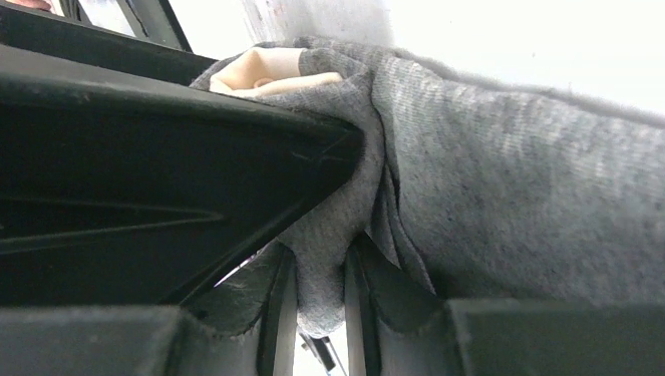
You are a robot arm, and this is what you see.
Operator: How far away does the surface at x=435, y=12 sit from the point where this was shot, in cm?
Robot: 7.5 cm
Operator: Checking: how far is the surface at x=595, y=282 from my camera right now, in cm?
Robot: 7.0 cm
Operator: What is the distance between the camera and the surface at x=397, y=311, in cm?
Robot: 7.6 cm
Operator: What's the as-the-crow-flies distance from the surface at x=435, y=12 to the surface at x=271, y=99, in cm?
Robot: 3.9 cm
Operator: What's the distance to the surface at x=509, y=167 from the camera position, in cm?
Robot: 7.2 cm
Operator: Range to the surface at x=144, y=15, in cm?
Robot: 28.9 cm
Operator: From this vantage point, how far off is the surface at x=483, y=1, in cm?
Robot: 6.5 cm
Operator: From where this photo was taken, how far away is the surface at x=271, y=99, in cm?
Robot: 9.5 cm
